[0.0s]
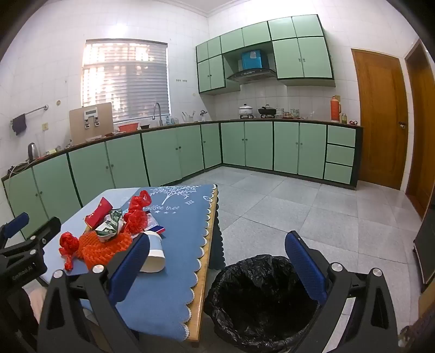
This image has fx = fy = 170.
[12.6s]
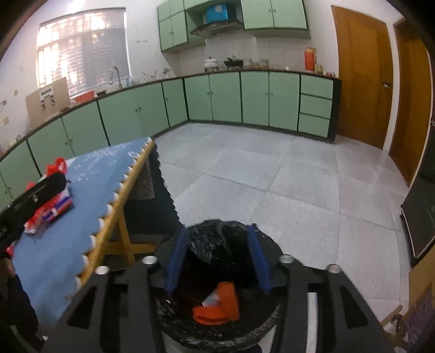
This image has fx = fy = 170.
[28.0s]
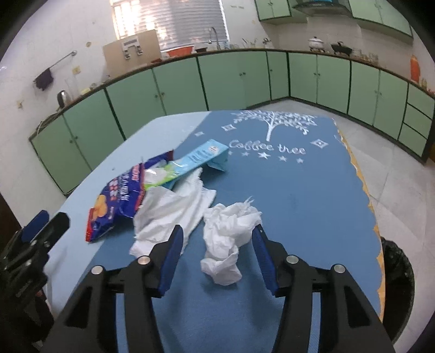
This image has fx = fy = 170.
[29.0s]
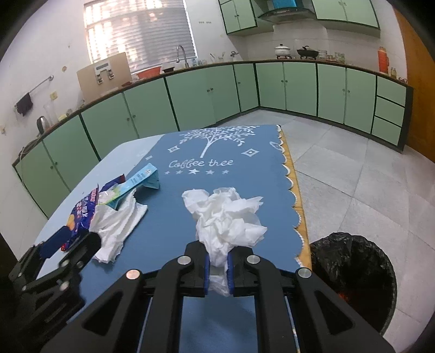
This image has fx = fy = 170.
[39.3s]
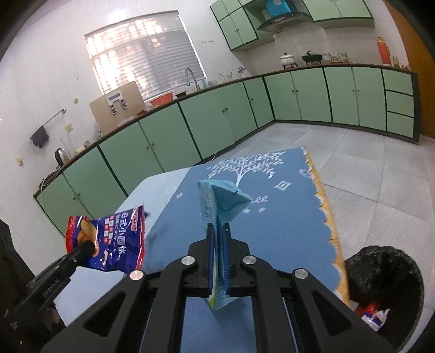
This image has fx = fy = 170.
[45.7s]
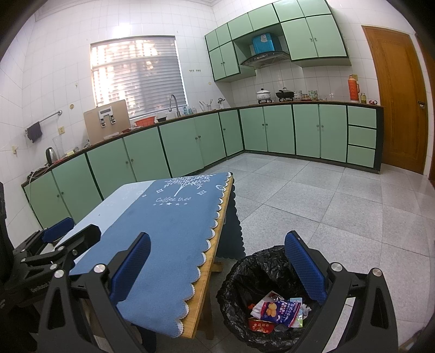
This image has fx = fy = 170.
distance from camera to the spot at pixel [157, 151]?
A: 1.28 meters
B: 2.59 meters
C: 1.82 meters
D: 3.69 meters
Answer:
C
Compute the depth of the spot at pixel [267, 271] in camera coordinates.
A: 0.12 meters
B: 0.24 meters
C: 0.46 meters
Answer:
C
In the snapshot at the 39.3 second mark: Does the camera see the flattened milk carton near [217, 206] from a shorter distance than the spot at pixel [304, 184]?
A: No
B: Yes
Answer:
B
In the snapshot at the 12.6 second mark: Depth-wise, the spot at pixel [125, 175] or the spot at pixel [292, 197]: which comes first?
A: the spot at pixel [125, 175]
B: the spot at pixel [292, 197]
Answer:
A
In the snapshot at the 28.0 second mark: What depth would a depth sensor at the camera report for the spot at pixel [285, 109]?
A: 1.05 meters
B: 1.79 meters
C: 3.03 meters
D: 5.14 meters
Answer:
B
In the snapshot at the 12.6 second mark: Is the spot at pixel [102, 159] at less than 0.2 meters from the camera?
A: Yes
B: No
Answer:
B
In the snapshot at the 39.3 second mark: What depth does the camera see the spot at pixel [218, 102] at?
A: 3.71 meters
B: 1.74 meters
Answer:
B
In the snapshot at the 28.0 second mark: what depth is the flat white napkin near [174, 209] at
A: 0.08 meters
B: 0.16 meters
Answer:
B
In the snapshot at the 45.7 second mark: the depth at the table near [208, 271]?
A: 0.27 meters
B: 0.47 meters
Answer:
A
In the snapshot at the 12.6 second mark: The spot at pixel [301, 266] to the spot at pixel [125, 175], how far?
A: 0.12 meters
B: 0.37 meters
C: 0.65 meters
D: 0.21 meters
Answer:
B
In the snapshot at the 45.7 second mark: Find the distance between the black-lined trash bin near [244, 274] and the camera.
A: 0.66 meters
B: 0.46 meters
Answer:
B
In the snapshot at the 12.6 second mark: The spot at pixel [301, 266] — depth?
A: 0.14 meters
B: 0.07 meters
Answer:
B
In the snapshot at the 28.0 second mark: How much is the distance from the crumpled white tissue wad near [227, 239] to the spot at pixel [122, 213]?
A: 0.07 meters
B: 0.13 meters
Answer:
B
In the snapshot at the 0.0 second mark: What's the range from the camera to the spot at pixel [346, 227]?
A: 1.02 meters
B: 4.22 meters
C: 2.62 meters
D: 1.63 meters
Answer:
A
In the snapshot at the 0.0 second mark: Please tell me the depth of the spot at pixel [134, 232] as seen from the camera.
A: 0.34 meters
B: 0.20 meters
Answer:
A
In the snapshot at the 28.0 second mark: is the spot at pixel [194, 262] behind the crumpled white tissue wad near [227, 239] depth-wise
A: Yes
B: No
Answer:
A
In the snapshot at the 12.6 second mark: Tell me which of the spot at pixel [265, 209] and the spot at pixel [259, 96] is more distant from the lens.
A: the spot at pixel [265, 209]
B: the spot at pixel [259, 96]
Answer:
B
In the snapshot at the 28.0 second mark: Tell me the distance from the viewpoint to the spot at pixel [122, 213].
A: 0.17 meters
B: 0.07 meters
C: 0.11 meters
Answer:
A
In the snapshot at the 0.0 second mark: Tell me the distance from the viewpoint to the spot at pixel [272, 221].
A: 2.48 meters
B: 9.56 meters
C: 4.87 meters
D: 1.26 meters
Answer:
D
